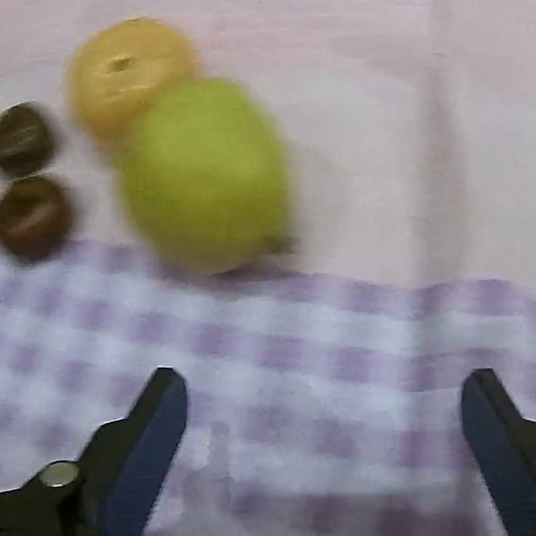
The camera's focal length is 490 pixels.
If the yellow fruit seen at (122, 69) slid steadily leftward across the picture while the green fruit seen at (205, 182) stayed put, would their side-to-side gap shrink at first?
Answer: no
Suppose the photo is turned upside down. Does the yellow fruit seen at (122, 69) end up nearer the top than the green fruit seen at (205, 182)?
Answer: no
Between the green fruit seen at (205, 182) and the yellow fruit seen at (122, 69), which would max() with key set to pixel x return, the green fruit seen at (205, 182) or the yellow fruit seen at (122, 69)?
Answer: the green fruit
